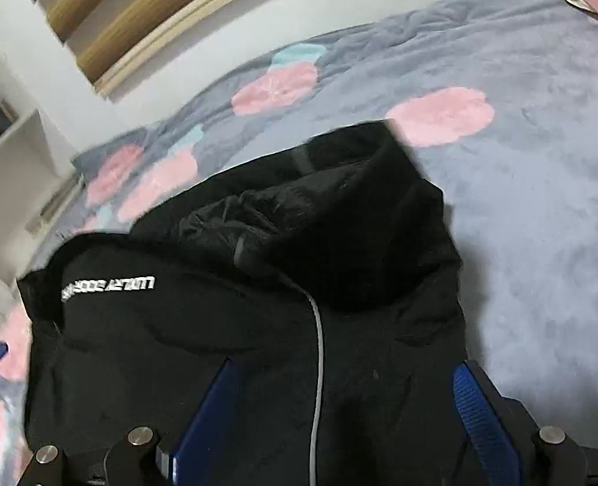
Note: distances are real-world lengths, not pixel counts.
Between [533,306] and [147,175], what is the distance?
0.80m

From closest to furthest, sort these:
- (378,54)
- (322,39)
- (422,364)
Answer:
(422,364), (378,54), (322,39)

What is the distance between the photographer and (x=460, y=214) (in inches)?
10.92

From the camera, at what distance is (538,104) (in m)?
0.32

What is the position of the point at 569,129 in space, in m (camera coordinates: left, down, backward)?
(-0.263, -0.121, -0.272)

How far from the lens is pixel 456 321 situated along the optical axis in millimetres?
200

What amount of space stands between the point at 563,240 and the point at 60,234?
1169mm

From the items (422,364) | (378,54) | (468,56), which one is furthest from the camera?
(378,54)

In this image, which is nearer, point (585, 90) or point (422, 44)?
point (585, 90)

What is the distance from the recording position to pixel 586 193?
0.722 feet

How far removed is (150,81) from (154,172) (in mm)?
372

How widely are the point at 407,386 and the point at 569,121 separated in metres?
0.31

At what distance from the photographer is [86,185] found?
1114mm

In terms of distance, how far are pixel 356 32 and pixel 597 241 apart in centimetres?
72.1

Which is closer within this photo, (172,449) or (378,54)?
(172,449)

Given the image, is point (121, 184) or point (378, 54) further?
point (121, 184)

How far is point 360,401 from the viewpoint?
195mm

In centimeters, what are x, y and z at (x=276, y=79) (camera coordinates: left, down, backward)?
(5.8, -36.5, -74.6)

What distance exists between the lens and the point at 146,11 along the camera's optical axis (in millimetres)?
738

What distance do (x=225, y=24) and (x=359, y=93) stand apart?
48.4 cm

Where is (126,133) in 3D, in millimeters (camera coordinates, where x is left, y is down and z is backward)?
(576, -363, -1061)

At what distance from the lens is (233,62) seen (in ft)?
2.83

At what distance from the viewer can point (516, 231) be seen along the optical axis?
0.775 ft
